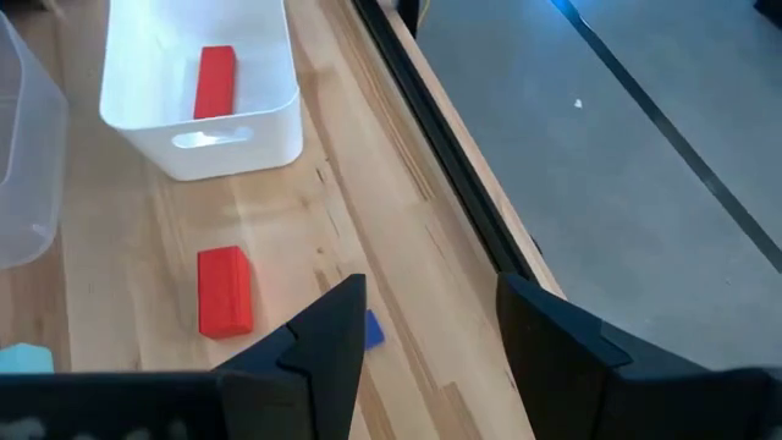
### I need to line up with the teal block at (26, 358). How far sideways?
25.2cm left

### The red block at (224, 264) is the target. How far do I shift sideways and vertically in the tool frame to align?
13.9cm left; 7.5cm down

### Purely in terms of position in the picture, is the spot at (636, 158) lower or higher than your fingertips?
Higher

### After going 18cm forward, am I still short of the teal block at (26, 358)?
No

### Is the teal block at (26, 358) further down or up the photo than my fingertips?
Down

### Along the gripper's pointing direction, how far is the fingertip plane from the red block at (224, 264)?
About 16.2cm

